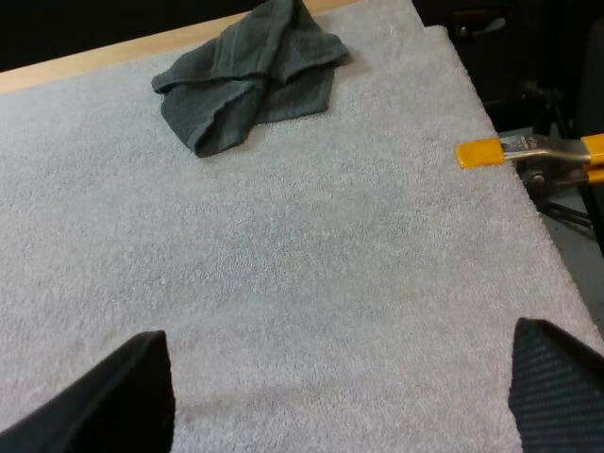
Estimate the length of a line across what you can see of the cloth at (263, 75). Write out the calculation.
Actual span ≈ 19.0 cm
Opposite edges: (176, 133), (327, 34)
Span in the image = √((327 − 176)² + (133 − 34)²) = 181 px
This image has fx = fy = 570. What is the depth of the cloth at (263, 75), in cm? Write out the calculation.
Depth = focal length × actual span / span in the image = 570 × 19.0 / 181 = 59.8 cm
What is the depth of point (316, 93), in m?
0.557
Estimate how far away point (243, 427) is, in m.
0.355
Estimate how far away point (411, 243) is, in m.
0.424
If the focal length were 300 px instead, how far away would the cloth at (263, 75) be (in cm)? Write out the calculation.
Depth = focal length × actual span / span in the image = 300 × 19.0 / 181 = 31.5 cm
